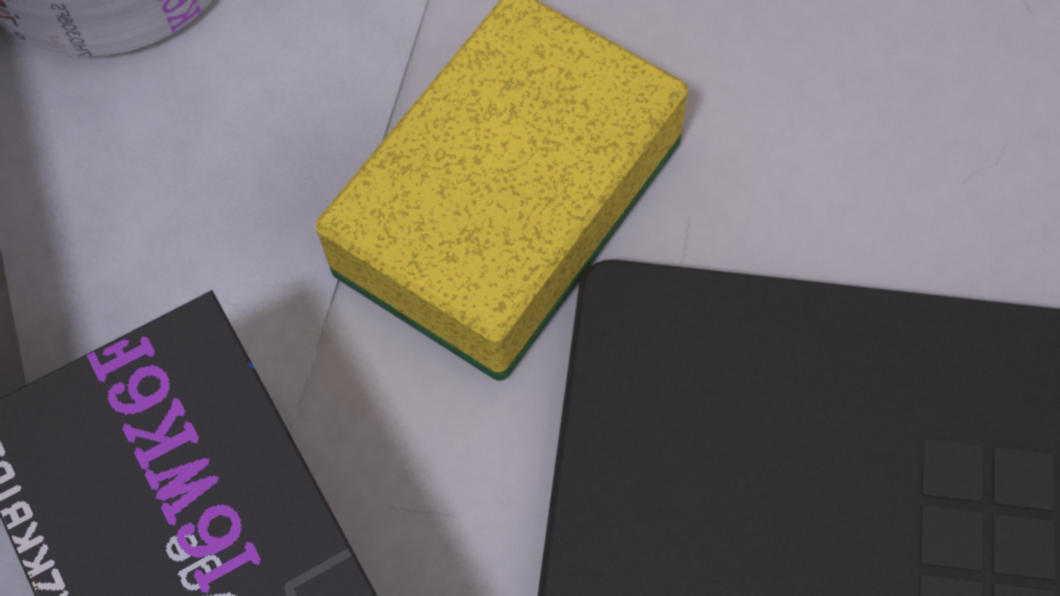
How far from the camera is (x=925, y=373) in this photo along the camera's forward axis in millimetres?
406

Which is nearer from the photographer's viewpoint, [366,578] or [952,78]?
[366,578]

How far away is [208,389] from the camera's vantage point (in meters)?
0.345

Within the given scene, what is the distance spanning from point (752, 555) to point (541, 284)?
9.3cm

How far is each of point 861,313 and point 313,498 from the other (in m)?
0.171

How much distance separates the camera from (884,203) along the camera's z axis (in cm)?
44.1

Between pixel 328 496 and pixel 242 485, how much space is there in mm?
74

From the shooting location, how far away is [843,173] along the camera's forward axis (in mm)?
446

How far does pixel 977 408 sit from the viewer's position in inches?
15.78

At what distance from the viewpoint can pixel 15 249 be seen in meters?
0.439

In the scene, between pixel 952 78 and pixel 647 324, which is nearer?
pixel 647 324

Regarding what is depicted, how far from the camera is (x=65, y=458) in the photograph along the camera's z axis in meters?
0.339

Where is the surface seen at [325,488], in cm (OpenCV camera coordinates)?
(-5.8, 5.4, 40.9)

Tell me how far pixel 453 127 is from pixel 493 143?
1.3 centimetres

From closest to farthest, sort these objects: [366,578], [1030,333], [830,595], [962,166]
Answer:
[366,578] → [830,595] → [1030,333] → [962,166]

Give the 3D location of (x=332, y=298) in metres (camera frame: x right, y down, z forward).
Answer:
(-0.059, 0.000, 0.430)

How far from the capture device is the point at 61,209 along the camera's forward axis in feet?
1.458
